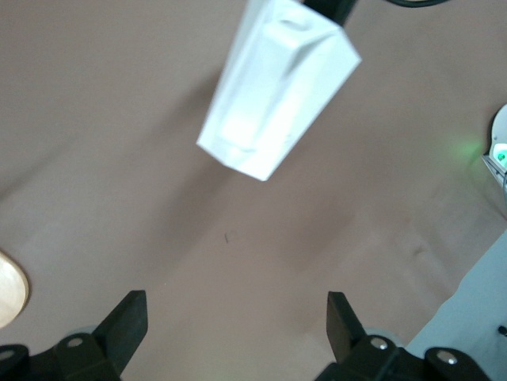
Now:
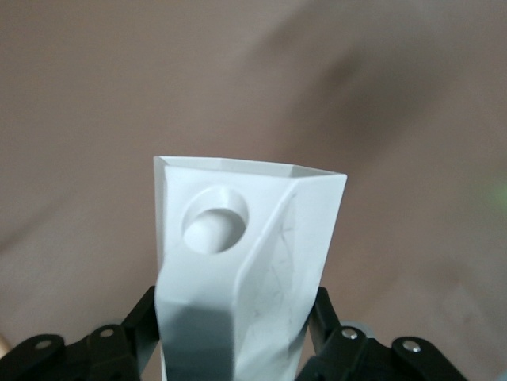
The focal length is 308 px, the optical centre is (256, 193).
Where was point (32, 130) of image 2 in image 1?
[30, 92]
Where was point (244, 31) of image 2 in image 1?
out of view
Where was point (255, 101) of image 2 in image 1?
[221, 62]
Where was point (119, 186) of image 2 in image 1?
[108, 139]
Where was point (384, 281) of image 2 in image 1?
[343, 216]
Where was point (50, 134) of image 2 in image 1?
[45, 95]
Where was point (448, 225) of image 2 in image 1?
[398, 167]
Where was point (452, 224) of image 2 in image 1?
[401, 165]
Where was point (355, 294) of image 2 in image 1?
[318, 228]
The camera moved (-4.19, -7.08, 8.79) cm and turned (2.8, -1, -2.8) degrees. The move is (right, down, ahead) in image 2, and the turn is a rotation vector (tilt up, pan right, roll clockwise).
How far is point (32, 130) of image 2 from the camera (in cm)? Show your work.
In image 1: (30, 92)
Lens distortion: small
Without the rotation = (30, 92) rotated by (-2.8, 1, 2.8) degrees = (46, 99)
Parallax in y = 99 − 130 = -31 px
Pixels from centre = 99 − 193 = -94 px
Depth = (focal length × move down − pixels from centre × move ahead) / parallax = (308 × (-7.08) − (-94) × 8.79) / (-31) = (-2180.64 − (-826.26)) / (-31) = -1354.38 / (-31) = 43.7 cm
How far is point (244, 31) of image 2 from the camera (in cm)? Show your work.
In image 1: out of view, so can't triangulate
Depth ≈ 48.1 cm
